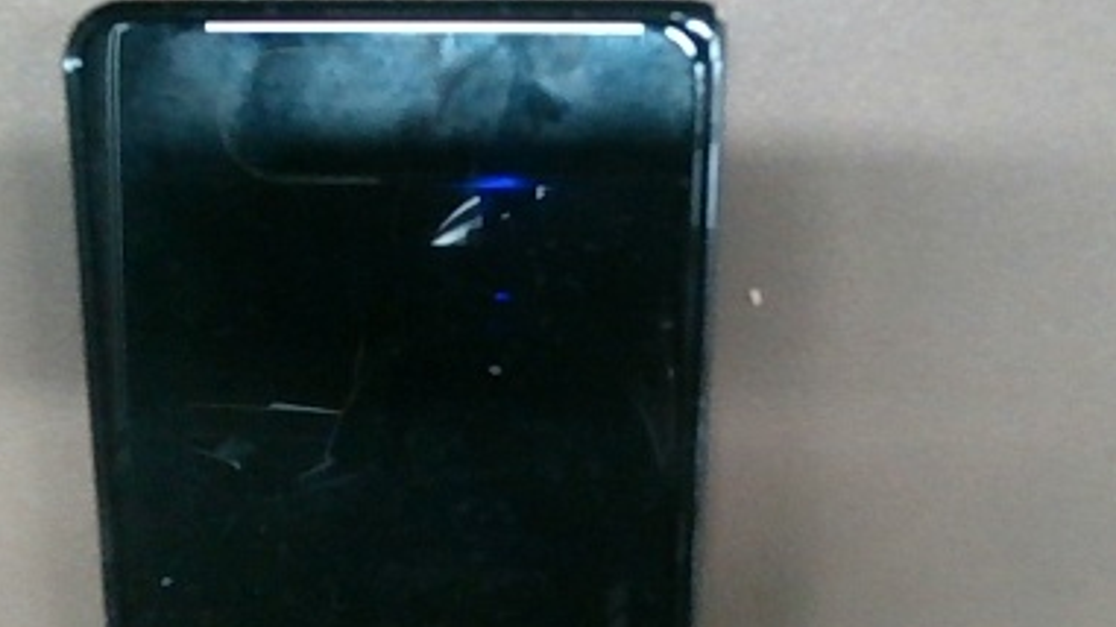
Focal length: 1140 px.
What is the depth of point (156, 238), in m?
0.129
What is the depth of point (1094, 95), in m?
0.132
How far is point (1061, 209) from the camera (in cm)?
13.5
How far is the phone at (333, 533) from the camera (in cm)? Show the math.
Physical size: about 7.2 cm
Endpoints: (101, 533), (692, 533)
Size in the image = 692 - 101 = 591 px
Distance from the camera = focal length * physical size / size in the image = 1140 * 7.2 / 591 = 13.9 cm
